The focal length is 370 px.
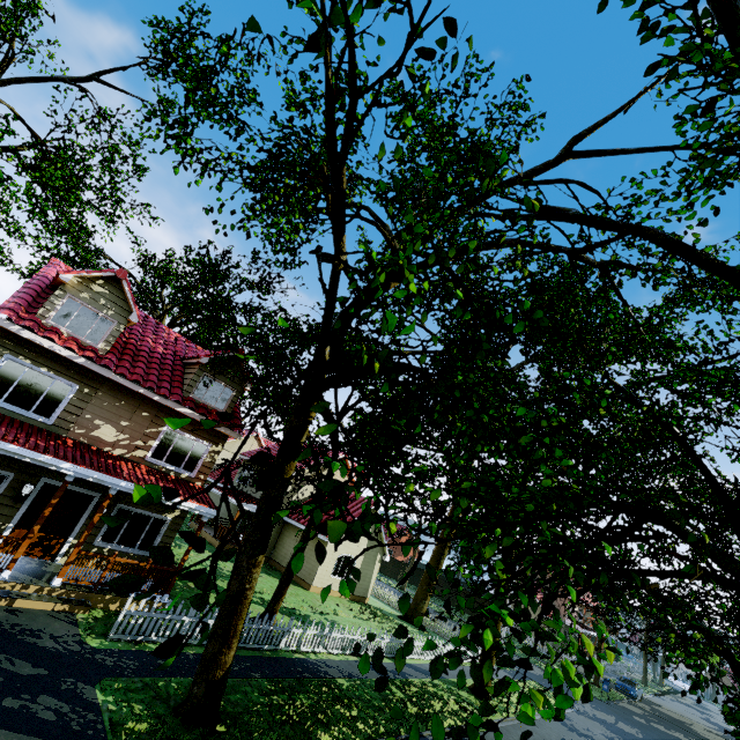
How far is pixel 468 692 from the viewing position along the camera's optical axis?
17500 mm

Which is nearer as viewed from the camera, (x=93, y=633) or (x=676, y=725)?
(x=93, y=633)

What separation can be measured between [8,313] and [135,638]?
32.2 ft

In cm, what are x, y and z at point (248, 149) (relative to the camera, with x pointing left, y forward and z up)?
(346, 1050, 625)

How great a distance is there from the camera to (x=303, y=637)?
1535 cm

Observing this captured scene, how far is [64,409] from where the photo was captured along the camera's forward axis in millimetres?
11859

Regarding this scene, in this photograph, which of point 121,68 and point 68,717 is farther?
point 121,68

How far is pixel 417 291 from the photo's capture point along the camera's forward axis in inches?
183

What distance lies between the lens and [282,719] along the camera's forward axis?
949cm

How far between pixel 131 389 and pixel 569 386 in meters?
13.7

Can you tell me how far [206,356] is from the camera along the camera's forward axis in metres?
14.8

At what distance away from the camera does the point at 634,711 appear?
29234 mm

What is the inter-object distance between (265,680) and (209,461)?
768 centimetres

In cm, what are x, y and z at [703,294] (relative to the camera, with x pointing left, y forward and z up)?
(-1365, 1514, 310)

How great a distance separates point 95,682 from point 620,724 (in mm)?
31036

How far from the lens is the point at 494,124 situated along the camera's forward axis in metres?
11.7

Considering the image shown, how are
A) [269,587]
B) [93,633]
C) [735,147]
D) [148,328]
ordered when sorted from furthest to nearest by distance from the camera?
1. [269,587]
2. [148,328]
3. [93,633]
4. [735,147]

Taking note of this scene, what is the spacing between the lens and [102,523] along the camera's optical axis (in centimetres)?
1257

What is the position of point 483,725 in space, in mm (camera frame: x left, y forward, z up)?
(-797, 2590, -2489)

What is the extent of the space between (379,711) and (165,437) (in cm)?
1188

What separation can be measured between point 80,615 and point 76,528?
116 inches

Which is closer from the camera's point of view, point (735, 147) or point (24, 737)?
point (735, 147)

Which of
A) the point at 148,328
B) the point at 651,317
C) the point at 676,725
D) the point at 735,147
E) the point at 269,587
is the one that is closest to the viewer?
the point at 735,147
